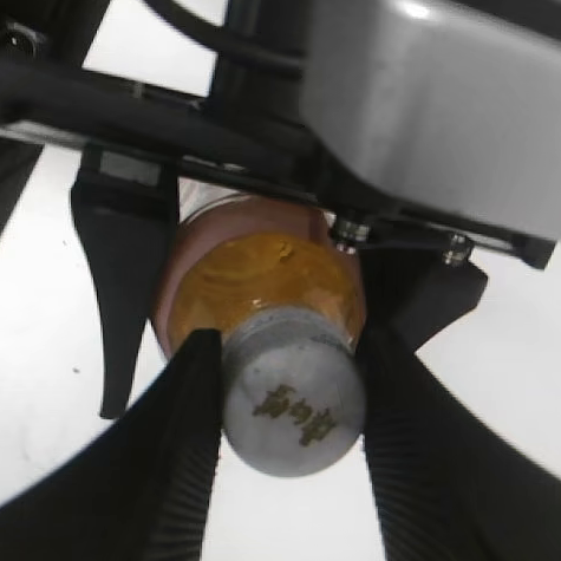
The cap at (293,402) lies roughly 15 mm from the fingertips.
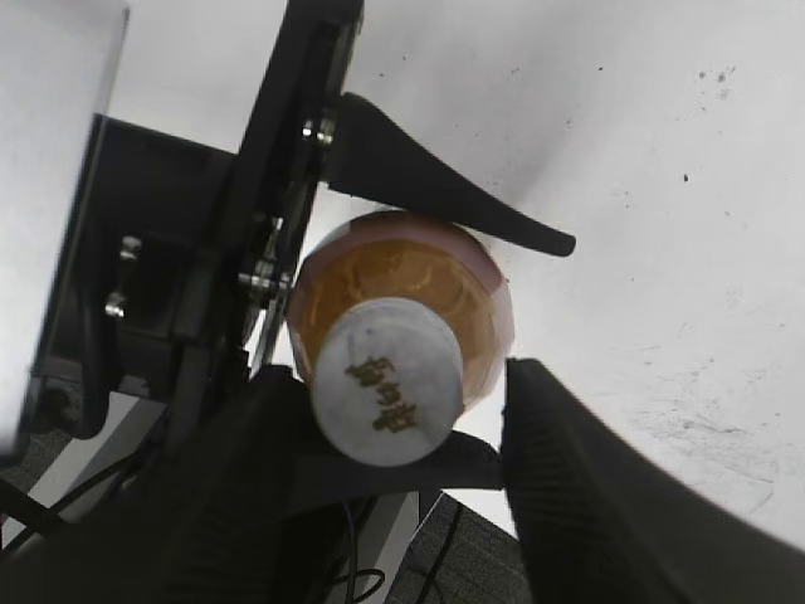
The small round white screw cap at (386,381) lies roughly 12 mm from the fingertips.
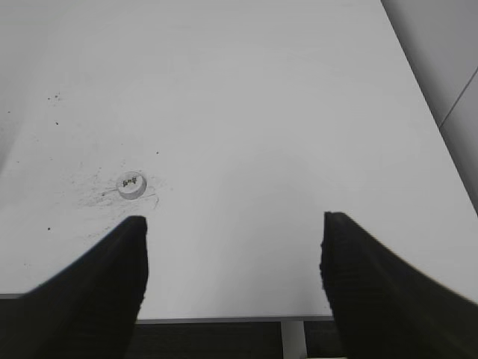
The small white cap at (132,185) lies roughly 305 mm from the fingertips.
